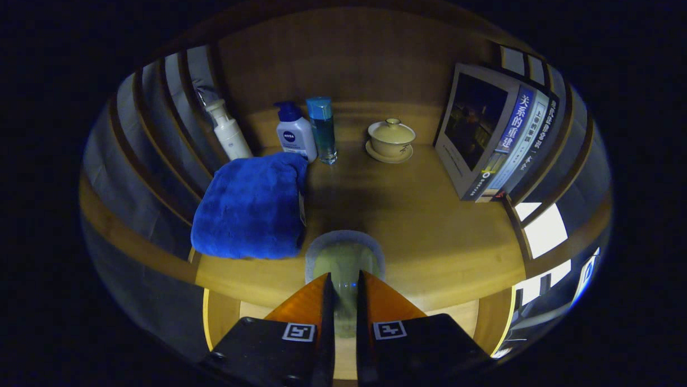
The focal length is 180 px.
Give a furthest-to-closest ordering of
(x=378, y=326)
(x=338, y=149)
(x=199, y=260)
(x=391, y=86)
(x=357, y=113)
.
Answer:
(x=338, y=149) → (x=357, y=113) → (x=391, y=86) → (x=199, y=260) → (x=378, y=326)

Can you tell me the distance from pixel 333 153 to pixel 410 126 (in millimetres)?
176

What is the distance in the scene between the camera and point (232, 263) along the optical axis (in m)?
0.216

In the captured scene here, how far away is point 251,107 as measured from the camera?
304 millimetres

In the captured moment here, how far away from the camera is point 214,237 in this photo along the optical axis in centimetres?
18.6

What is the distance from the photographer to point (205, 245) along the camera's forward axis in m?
0.183

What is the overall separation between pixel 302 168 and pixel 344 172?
0.289 ft

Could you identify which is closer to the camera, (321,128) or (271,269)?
(271,269)

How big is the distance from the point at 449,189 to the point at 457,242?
113 millimetres

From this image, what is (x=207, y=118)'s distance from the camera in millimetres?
225

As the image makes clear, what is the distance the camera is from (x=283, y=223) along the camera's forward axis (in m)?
0.197

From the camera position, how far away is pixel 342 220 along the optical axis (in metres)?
0.260

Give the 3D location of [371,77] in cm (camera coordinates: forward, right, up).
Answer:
(25.8, 4.7, 23.3)

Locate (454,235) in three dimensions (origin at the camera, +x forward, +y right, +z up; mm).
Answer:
(226, 163, -68)

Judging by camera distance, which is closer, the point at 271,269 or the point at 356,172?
the point at 271,269

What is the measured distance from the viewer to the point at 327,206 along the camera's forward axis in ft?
0.916

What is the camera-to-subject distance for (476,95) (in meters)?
0.175

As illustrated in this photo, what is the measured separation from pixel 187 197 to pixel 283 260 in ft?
0.614

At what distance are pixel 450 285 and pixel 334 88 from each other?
398mm

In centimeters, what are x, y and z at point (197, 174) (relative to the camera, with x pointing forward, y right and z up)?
(22.9, -23.7, 3.9)

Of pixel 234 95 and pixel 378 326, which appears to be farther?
pixel 234 95

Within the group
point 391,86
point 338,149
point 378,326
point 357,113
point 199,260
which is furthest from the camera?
point 338,149

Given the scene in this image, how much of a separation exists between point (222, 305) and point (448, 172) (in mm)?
511
